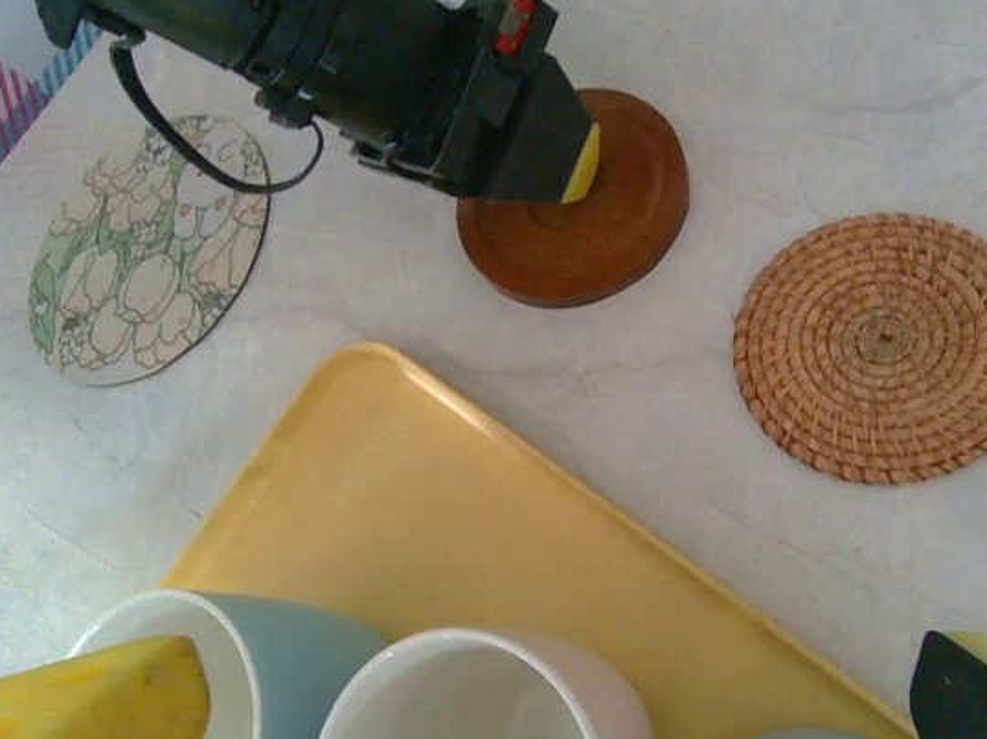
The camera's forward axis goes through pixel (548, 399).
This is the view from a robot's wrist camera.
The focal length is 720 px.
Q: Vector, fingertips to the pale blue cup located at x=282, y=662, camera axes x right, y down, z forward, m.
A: [-0.080, 0.043, 0.120]
